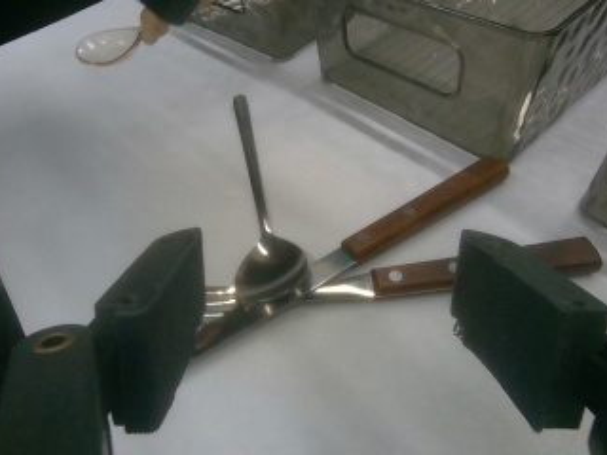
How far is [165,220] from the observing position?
241mm

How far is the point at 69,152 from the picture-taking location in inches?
11.64

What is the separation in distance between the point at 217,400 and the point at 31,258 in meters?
0.150

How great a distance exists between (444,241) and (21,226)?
0.833ft

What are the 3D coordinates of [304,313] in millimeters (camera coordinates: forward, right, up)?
(193, 0, -40)

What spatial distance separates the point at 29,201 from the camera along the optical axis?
0.884 ft

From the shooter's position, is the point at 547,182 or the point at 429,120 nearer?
the point at 547,182

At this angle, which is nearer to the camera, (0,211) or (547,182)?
(547,182)

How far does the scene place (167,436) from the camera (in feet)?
0.548

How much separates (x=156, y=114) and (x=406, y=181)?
7.66 inches

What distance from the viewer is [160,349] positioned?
71 mm

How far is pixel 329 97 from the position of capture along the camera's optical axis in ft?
0.957

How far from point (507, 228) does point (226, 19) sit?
277 millimetres

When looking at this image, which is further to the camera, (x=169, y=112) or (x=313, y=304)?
(x=169, y=112)

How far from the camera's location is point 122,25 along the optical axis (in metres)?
0.412

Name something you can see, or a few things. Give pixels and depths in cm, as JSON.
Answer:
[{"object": "metal spoon", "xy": [268, 260], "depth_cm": 18.7}]

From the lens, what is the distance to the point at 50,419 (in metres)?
0.050

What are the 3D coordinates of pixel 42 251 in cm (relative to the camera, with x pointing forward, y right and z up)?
(24.0, -15.5, -1.4)
